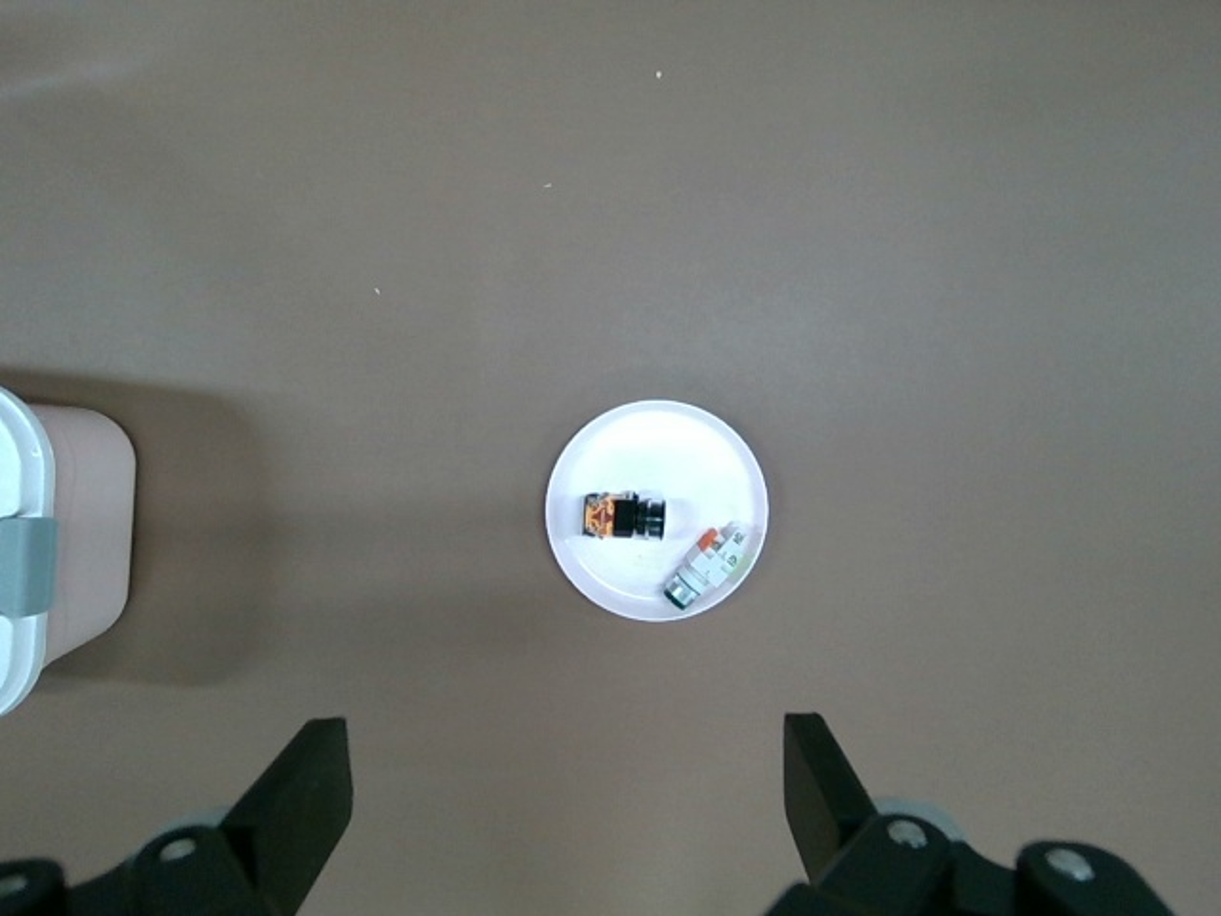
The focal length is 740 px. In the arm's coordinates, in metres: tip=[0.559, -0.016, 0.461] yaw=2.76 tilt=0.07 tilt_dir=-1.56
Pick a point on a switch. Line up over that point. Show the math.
Switch: pixel (624, 518)
Where the gripper would land: (610, 504)
Error right in the picture ~ 0.011 m
Error up in the picture ~ -0.011 m
Picture right, in the arm's axes = (cos(yaw), sin(yaw)) = (cos(2.76), sin(2.76)) = (-0.928, 0.372)
Picture up, in the arm's axes = (-sin(yaw), cos(yaw)) = (-0.372, -0.928)
Move = error right * picture right + error up * picture up = 0.011 * (-0.928, 0.372) + (-0.011) * (-0.372, -0.928) = (-0.006, 0.014) m
Target = tip + move = (0.559, -0.016) + (-0.006, 0.014) = (0.553, -0.002) m
Length of the move = sqrt((-0.006)**2 + 0.014**2) = 0.015 m
Lined up already (within 0.02 m)? 0.015 < 0.02, so yes
